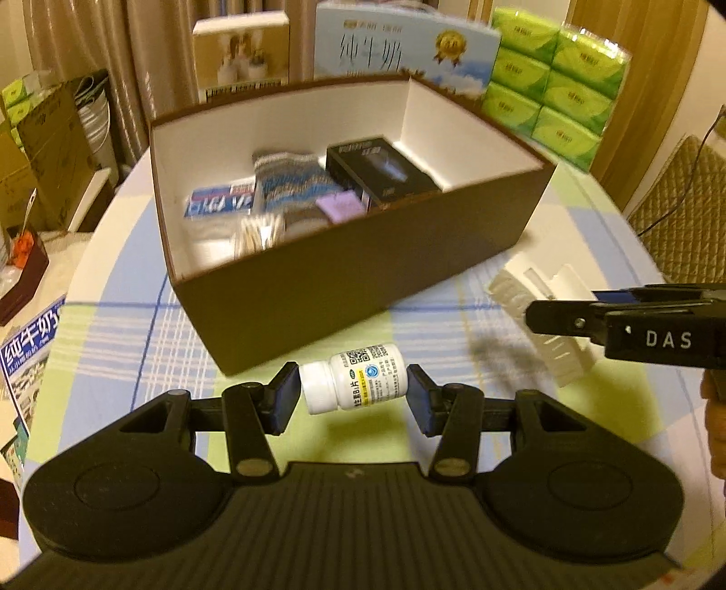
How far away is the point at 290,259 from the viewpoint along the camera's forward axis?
0.606ft

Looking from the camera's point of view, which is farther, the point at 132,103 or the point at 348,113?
the point at 132,103

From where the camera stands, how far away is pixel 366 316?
0.949ft

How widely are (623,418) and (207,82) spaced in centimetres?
63.6

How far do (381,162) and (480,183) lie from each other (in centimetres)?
15.9

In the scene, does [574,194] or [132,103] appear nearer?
[574,194]

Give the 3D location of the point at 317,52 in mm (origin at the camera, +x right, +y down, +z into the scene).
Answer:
(-56, -354, 417)

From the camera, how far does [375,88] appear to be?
0.384 metres

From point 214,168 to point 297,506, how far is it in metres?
0.388

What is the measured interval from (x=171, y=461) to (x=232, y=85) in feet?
1.569

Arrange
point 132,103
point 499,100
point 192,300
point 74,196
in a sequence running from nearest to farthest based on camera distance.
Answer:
point 192,300
point 499,100
point 74,196
point 132,103

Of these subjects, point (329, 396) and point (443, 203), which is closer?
point (329, 396)

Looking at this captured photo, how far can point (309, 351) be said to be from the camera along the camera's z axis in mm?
269

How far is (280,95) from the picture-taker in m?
0.332

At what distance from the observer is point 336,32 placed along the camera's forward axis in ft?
1.275

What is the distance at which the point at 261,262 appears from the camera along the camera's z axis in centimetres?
17.4

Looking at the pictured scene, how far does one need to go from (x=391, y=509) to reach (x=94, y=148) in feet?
4.870

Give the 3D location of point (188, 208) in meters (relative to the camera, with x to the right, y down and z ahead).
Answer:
(-0.171, -0.083, 0.313)

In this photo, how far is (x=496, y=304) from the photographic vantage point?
311 millimetres

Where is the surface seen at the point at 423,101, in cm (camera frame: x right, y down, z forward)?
(9.2, -24.9, 39.6)

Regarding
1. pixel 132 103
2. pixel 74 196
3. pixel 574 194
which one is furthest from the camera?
pixel 132 103

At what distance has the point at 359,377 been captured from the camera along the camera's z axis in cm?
14.0

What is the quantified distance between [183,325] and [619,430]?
1.372ft
